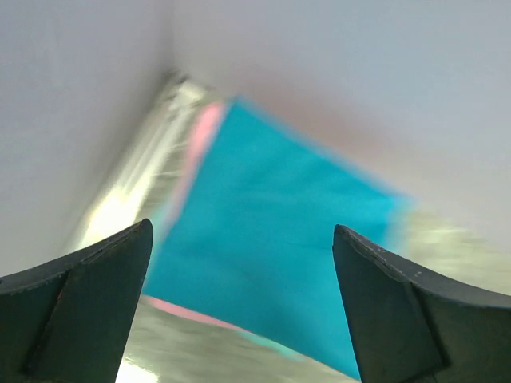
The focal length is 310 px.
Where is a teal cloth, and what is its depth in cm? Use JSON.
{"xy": [243, 259], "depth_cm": 31.3}
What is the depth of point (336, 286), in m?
0.331
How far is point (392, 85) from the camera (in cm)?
30.5
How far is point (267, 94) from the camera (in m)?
0.404
